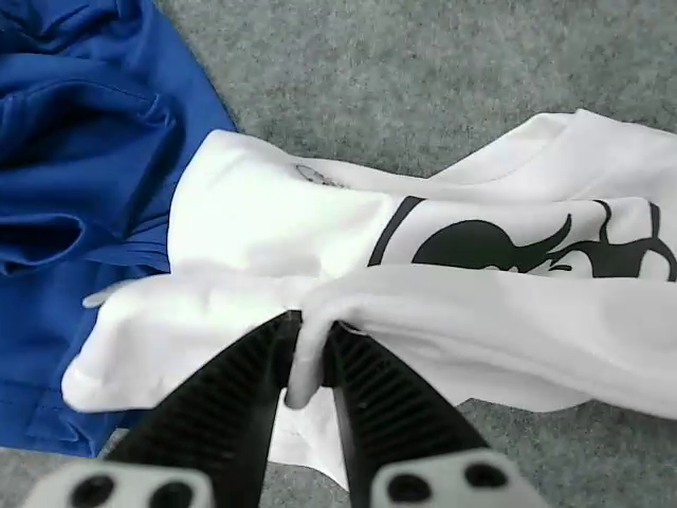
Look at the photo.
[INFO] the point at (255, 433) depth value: 0.094 meters
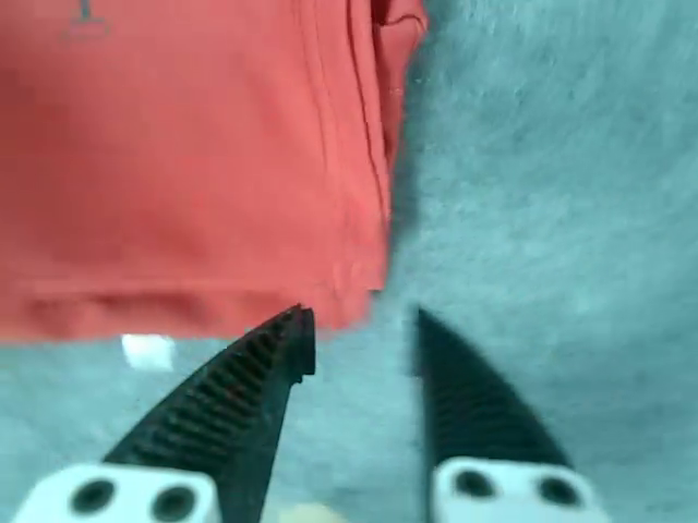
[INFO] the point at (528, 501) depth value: 0.073 meters
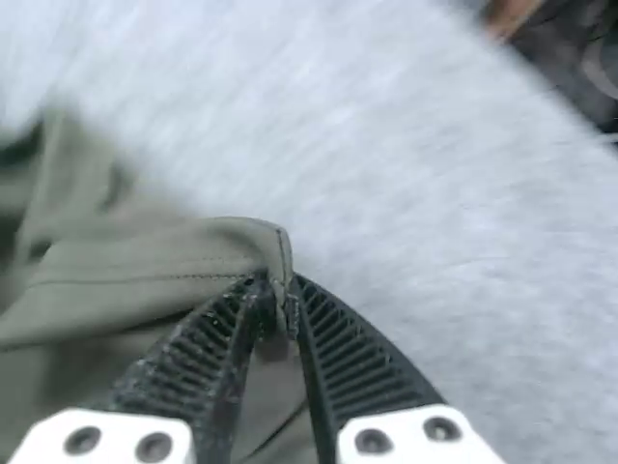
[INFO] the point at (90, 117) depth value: 0.242 meters
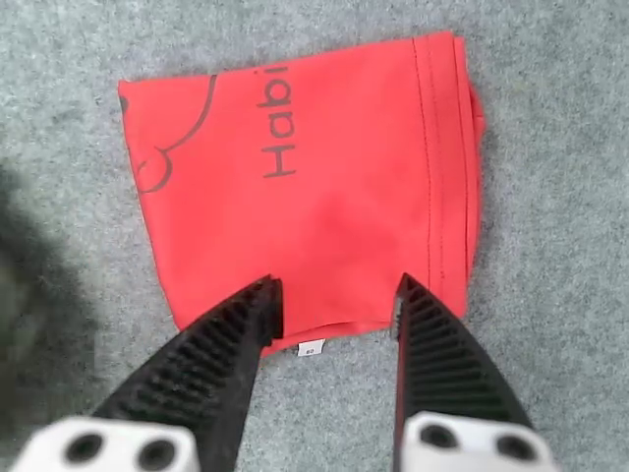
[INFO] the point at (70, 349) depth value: 0.255 meters
